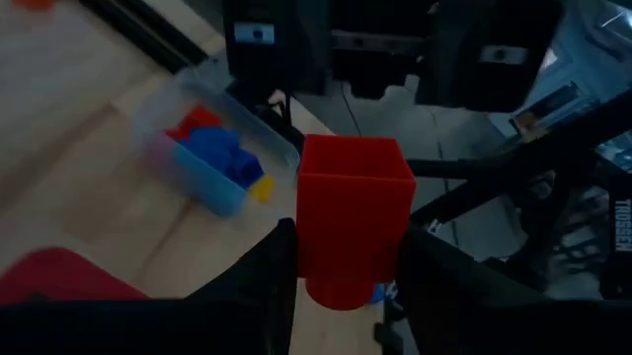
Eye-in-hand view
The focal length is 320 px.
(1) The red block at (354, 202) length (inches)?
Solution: 2.3 in end to end.
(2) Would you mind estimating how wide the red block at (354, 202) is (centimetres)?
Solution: roughly 3.1 cm
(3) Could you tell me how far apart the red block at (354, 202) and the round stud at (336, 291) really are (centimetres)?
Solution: Looks like 3.6 cm.
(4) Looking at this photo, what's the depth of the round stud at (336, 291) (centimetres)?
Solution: Looks like 10.6 cm.
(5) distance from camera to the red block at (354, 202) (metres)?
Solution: I'd estimate 0.087 m.
